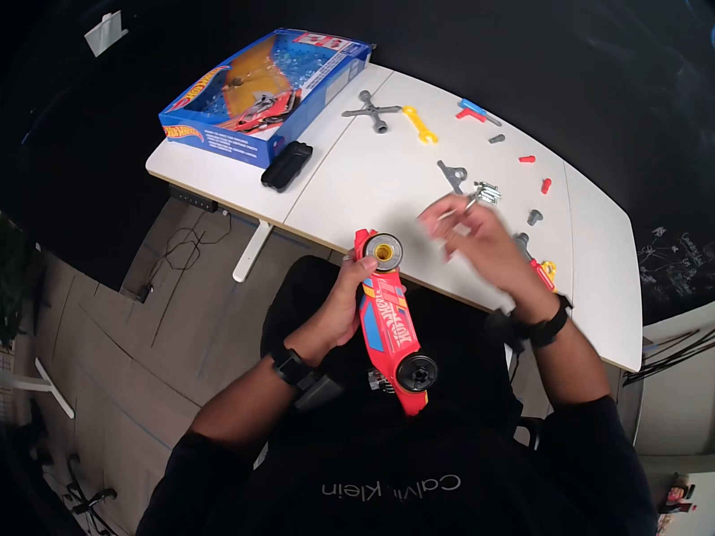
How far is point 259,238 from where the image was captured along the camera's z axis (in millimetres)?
1154

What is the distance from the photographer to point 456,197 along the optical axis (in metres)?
0.280

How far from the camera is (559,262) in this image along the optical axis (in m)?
0.492

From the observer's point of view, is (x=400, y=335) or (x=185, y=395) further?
(x=185, y=395)

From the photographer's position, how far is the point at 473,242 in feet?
0.858

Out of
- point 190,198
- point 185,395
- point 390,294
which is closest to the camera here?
point 390,294

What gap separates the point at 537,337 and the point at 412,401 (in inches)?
6.73

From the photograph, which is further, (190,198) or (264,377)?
(190,198)

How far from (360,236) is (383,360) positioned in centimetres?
14.6

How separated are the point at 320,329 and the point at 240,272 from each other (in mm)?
898

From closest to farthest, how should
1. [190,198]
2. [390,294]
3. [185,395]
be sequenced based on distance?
[390,294] → [190,198] → [185,395]

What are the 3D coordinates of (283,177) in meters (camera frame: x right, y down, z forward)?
(-0.129, -0.154, 0.441)

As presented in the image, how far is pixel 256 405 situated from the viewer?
286 millimetres

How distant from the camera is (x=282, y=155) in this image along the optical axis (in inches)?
18.19

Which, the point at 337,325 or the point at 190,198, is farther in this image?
the point at 190,198

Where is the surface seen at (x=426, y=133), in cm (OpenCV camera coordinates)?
(15.0, -30.9, 56.0)

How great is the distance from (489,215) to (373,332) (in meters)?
0.182

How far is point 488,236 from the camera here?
0.257 metres

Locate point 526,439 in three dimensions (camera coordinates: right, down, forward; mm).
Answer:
(313, 332, 375)

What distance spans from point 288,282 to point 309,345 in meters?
0.291

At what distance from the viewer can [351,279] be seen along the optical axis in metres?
0.286

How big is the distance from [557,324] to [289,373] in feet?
1.066

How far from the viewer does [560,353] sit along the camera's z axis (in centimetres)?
25.2
